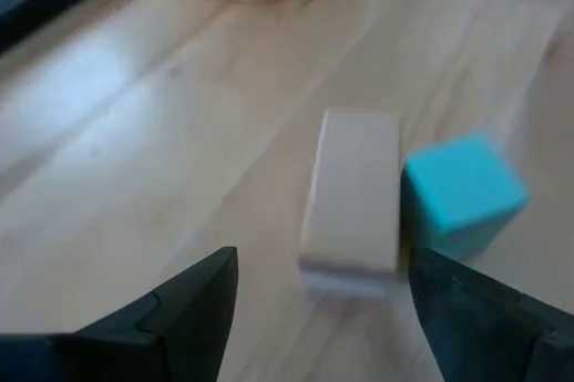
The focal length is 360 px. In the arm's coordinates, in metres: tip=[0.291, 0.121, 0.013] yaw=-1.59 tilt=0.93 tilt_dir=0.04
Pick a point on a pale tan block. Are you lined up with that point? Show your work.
Pale tan block: pixel (354, 199)
Spot straight below the gripper: (328, 265)
Error right in the picture ≈ 0.010 m
Error up in the picture ≈ 0.020 m
Picture right, in the arm's axes = (cos(yaw), sin(yaw)) = (cos(-1.59), sin(-1.59)) = (-0.019, -1.000)
Picture up, in the arm's axes = (-sin(yaw), cos(yaw)) = (1.000, -0.019)
Move = error right · picture right + error up · picture up = 0.010 · (-0.019, -1.000) + 0.020 · (1.000, -0.019) = (0.020, -0.010) m
New position = tip + move = (0.291, 0.121) + (0.020, -0.010) = (0.311, 0.111) m
Length of the move = √(0.020² + (-0.010)²) = 0.022 m
Lined up (within 0.02 m)? 0.022 ≥ 0.02, so no
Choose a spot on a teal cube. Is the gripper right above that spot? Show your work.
Teal cube: pixel (461, 193)
Spot straight below the gripper: (328, 265)
Error right in the picture ≈ 0.045 m
Error up in the picture ≈ 0.021 m
Picture right, in the arm's axes = (cos(yaw), sin(yaw)) = (cos(-1.59), sin(-1.59)) = (-0.019, -1.000)
Picture up, in the arm's axes = (-sin(yaw), cos(yaw)) = (1.000, -0.019)
Move = error right · picture right + error up · picture up = 0.045 · (-0.019, -1.000) + 0.021 · (1.000, -0.019) = (0.020, -0.045) m
New position = tip + move = (0.291, 0.121) + (0.020, -0.045) = (0.311, 0.076) m
Length of the move = √(0.020² + (-0.045)²) = 0.049 m
Lined up (within 0.02 m)? 0.049 ≥ 0.02, so no
